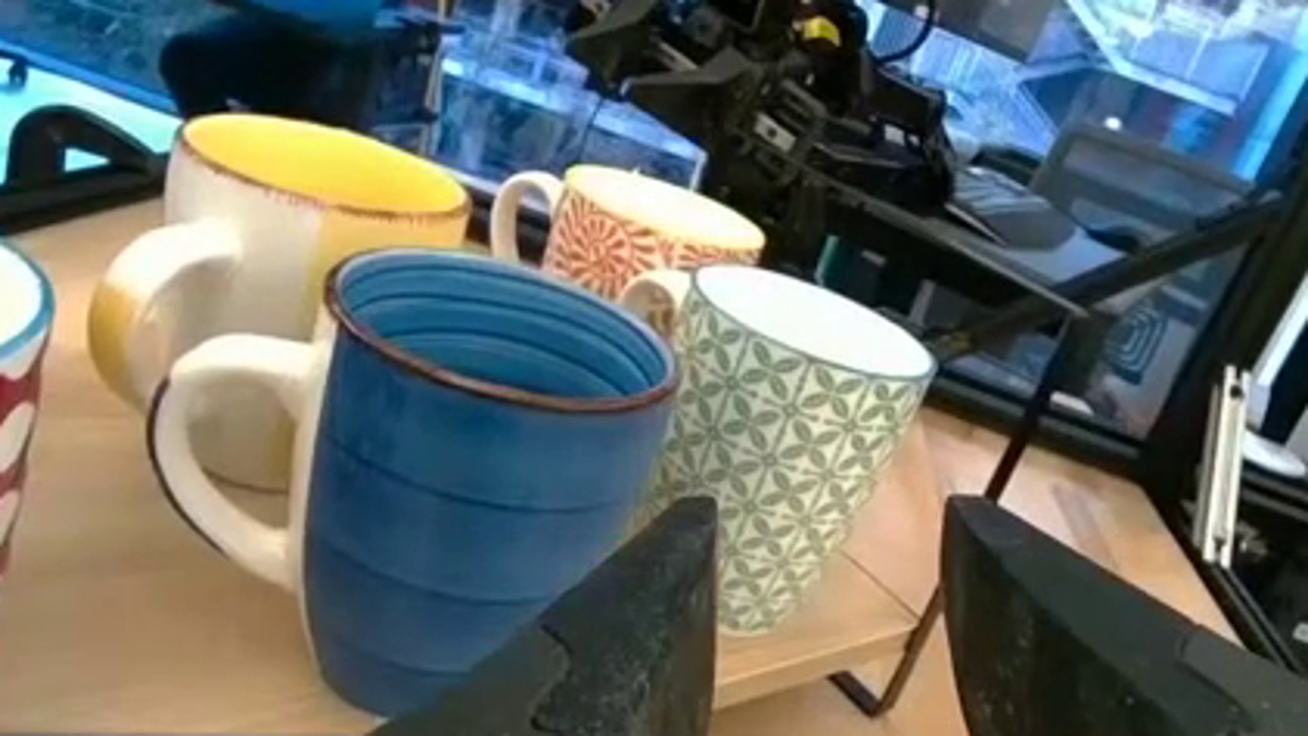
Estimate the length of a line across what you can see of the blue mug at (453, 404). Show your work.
Actual size: about 10.9 cm
Endpoints: (259, 574), (582, 293)
Size in the image = sqrt((582 - 259)^2 + (574 - 293)^2) = 428 px
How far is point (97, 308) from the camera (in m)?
0.266
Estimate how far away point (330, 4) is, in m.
2.155
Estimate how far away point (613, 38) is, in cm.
59.9
